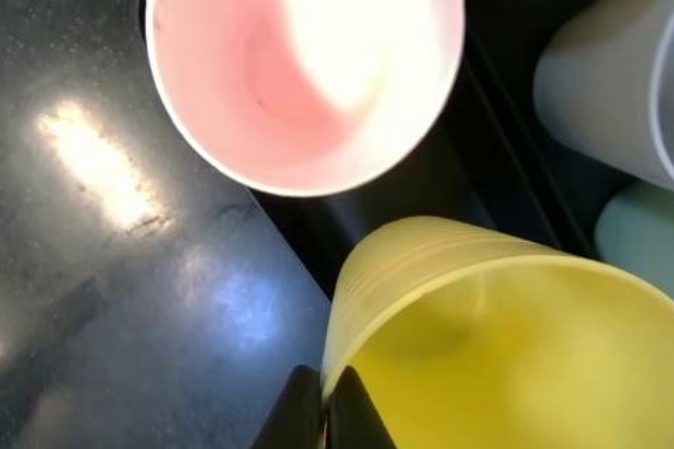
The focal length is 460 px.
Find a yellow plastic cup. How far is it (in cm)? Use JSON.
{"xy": [533, 363], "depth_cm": 13.7}
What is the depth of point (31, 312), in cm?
21.7
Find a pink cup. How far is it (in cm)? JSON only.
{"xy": [303, 82], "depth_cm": 18.0}
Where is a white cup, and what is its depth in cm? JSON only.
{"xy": [650, 71], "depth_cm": 11.4}
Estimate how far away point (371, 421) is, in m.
0.076
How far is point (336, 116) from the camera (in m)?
0.182
